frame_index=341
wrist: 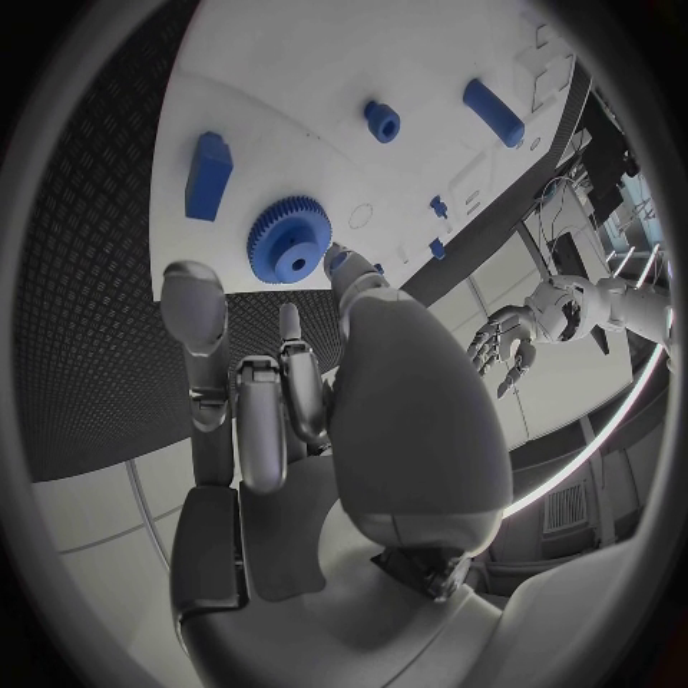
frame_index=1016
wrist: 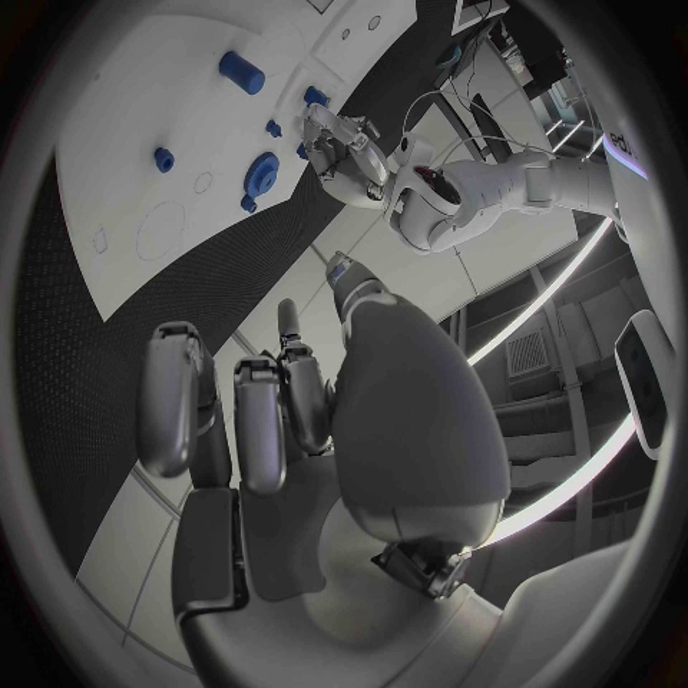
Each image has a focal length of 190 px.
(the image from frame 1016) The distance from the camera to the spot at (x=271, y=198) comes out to 34 cm.
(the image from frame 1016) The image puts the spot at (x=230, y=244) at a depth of 33 cm.
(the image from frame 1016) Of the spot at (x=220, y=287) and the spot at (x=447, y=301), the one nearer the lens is the spot at (x=220, y=287).
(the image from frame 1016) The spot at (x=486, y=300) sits 230 cm from the camera.
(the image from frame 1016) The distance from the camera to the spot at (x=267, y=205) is 34 cm.
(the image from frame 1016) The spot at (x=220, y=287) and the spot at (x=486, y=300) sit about 310 cm from each other.
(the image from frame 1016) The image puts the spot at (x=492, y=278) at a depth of 123 cm.
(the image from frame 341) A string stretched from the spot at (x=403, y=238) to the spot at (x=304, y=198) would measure 16 cm.
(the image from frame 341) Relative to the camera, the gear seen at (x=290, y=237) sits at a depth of 11 cm.
